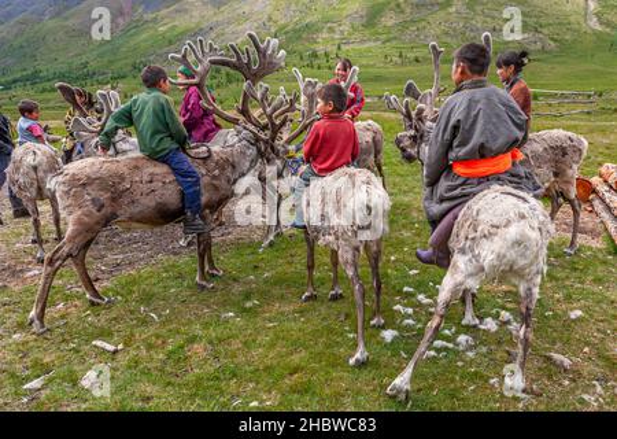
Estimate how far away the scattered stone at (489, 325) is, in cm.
712.9
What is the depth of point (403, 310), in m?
7.688
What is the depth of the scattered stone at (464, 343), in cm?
667.6
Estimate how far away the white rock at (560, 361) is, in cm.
619.9
